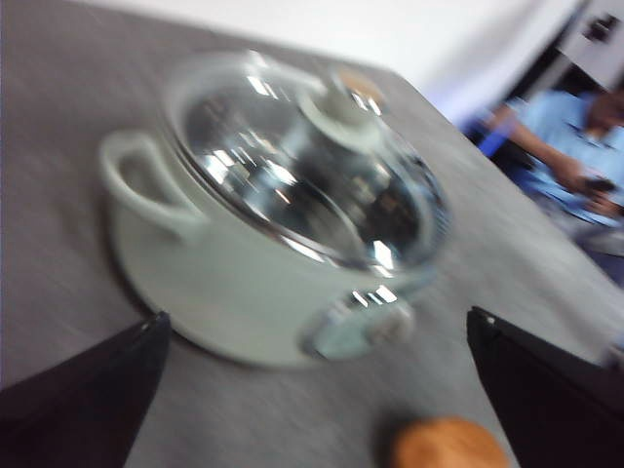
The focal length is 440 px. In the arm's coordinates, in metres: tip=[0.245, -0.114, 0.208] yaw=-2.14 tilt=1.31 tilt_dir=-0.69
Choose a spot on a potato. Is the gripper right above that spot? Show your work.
Potato: at (448, 445)
Where the gripper would land: below the image
Gap right in the image ≈ 0.172 m
Gap up in the image ≈ 0.074 m
Image right, in the arm's axes = (cos(yaw), sin(yaw)) = (cos(-2.14), sin(-2.14)) = (-0.539, -0.842)
Image up, in the arm's axes = (-sin(yaw), cos(yaw)) = (0.842, -0.539)
Move = gap right × image right + gap up × image up = 0.172 × (-0.539, -0.842) + 0.074 × (0.842, -0.539) = (-0.030, -0.185) m
Target = tip + move = (0.245, -0.114) + (-0.030, -0.185) = (0.215, -0.299) m
Length of the move = √((-0.030)² + (-0.185)²) = 0.187 m
Lined up (within 0.02 m)? 0.187 ≥ 0.02, so no
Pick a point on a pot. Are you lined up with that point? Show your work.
Pot: at (245, 262)
Where the gripper would land: below the image
Gap right in the image ≈ -0.013 m
Gap up in the image ≈ 0.101 m
Image right, in the arm's axes = (cos(yaw), sin(yaw)) = (cos(-2.14), sin(-2.14)) = (-0.539, -0.842)
Image up, in the arm's axes = (-sin(yaw), cos(yaw)) = (0.842, -0.539)
Move = gap right × image right + gap up × image up = -0.013 × (-0.539, -0.842) + 0.101 × (0.842, -0.539) = (0.092, -0.043) m
Target = tip + move = (0.245, -0.114) + (0.092, -0.043) = (0.337, -0.157) m
Length of the move = √(0.092² + (-0.043)²) = 0.102 m
Lined up (within 0.02 m)? 0.102 ≥ 0.02, so no
